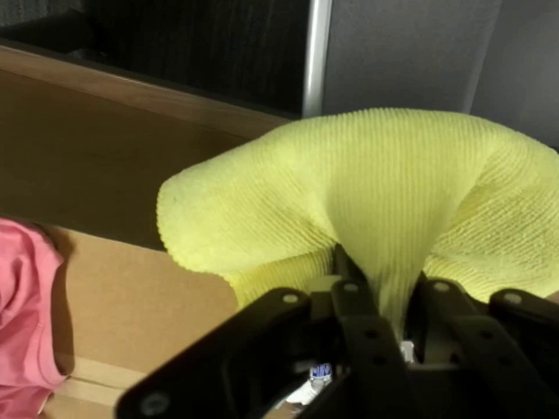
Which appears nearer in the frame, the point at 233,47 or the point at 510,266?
the point at 510,266

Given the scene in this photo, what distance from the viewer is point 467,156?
14.8cm

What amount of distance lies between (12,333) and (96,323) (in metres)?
0.062

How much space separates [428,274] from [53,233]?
0.285m

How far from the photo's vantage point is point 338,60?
6.53 inches

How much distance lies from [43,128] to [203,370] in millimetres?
436

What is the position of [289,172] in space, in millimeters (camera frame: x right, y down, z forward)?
(4, -14, 161)

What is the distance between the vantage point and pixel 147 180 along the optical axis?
411mm

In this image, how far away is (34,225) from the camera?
0.320m

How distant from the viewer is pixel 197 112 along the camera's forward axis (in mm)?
547

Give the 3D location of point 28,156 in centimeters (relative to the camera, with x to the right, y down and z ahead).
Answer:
(-22.7, -4.8, 39.6)

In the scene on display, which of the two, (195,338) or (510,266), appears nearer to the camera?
(510,266)

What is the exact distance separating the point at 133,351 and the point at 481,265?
0.333m

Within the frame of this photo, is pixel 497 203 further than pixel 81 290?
No

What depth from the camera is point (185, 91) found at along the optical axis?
0.544 m

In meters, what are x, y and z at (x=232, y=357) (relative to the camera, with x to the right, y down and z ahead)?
(-0.010, 0.033, 0.095)

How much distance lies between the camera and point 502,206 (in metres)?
0.150

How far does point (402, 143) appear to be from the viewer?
150 mm

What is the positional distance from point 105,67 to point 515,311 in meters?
0.555

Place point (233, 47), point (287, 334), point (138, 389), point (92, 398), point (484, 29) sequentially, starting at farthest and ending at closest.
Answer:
point (233, 47)
point (92, 398)
point (484, 29)
point (287, 334)
point (138, 389)

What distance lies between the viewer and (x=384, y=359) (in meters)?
0.088

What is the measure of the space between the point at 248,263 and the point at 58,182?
0.268 meters

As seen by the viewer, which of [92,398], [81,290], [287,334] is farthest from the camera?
[92,398]
